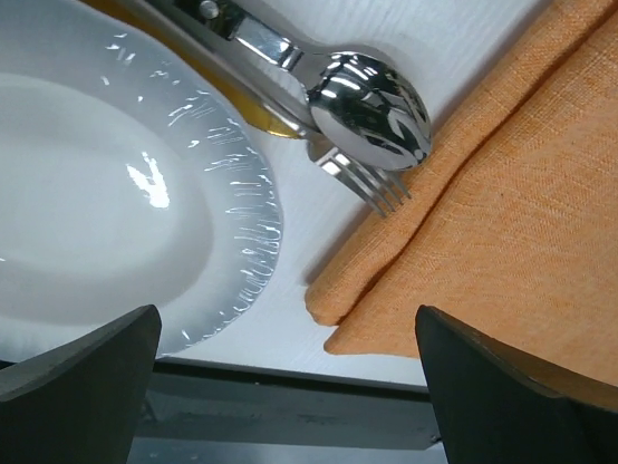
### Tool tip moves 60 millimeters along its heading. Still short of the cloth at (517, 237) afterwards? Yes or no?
yes

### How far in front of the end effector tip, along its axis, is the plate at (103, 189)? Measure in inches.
Projected onto the approach axis, the distance from the fingertips to the plate at (103, 189) comes to 3.4 inches.

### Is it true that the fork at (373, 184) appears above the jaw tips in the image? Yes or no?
Yes.

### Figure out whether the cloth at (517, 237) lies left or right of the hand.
To reach the cloth at (517, 237), the hand has to go right.

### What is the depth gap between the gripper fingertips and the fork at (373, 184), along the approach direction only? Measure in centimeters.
The along-axis distance from the fingertips to the fork at (373, 184) works out to 9.8 centimeters.

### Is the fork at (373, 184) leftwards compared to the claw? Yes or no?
no

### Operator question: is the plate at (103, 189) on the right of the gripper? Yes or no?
no

